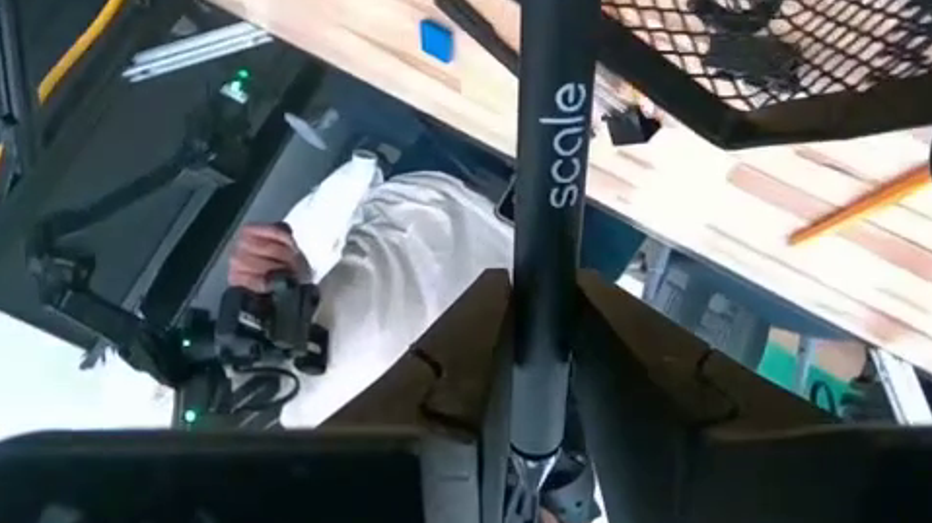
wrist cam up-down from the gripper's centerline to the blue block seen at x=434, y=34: up by 0.5 cm
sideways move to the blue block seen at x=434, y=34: left by 4.4 cm
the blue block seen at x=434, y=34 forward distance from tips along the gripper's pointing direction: 30.4 cm
